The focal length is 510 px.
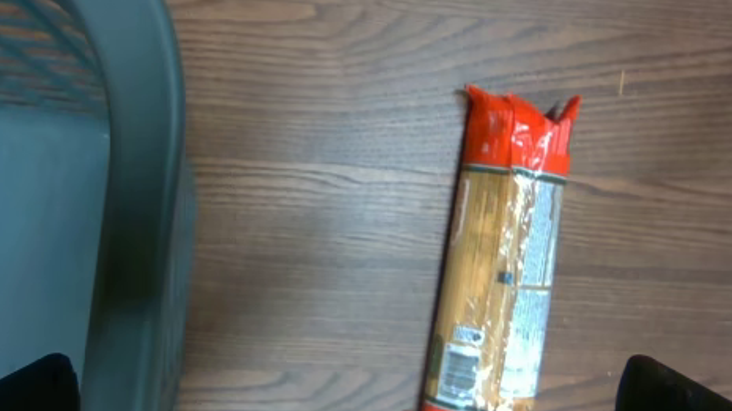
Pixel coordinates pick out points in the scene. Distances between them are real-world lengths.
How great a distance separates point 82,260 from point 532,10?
15.57 inches

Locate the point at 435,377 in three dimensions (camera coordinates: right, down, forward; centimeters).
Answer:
(5.2, 13.1, 39.5)

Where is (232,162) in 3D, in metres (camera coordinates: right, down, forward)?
(-0.102, -0.033, 0.386)

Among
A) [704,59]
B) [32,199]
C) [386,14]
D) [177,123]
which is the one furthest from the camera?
[704,59]

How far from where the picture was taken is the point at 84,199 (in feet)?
1.170

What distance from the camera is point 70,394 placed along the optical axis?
0.301 feet

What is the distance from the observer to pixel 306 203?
15.53 inches

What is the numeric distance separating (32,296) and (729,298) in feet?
1.815

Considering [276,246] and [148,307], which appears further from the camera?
[276,246]

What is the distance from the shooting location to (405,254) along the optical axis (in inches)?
15.98

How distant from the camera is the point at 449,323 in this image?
39.2cm

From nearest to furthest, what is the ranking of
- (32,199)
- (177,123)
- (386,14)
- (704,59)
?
(177,123), (32,199), (386,14), (704,59)

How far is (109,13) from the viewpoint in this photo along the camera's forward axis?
12.3 cm

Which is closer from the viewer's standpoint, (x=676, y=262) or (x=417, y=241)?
(x=417, y=241)

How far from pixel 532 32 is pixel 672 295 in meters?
0.247

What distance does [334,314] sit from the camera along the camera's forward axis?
1.310ft

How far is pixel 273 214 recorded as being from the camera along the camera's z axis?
391 mm

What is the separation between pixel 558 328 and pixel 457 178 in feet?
0.486

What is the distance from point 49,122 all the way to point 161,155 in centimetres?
28.8

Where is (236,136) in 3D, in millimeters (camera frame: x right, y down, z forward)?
(-99, -53, 386)

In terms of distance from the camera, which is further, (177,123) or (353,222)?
(353,222)

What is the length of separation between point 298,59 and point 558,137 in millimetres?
202

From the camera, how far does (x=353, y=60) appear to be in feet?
1.303
